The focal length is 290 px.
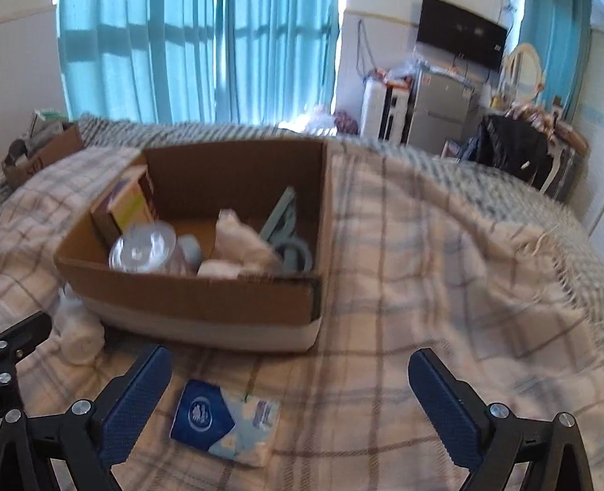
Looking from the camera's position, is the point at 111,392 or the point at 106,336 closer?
the point at 111,392

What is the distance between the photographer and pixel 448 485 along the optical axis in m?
0.11

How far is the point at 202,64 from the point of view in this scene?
1648 millimetres

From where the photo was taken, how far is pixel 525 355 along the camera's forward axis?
188 mm

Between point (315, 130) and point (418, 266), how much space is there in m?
1.52

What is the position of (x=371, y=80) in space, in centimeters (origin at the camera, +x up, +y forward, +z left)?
(113.7, 168.7, -48.4)

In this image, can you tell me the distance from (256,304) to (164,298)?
6.3cm

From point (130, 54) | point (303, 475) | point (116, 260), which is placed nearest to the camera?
point (303, 475)

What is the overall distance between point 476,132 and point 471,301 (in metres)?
1.29

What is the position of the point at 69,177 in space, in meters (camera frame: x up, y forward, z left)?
(0.131, 0.374, 0.410)

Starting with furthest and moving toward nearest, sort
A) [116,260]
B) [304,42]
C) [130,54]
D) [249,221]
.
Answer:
[304,42] > [130,54] > [249,221] > [116,260]

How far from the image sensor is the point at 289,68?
6.548ft

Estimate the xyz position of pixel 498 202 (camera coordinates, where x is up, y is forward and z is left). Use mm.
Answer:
(82, 420, -351)

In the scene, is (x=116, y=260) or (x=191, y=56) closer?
(x=116, y=260)

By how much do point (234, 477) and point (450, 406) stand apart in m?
0.17

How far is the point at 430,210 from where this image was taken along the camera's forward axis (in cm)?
33.9

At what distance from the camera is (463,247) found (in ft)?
0.94

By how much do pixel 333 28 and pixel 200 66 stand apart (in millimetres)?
1054

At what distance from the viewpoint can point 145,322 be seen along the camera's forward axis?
0.20 m

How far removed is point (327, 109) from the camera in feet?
6.96

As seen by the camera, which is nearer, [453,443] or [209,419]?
[453,443]

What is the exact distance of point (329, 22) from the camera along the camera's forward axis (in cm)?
173.1

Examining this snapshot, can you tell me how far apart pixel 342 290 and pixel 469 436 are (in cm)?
22.2
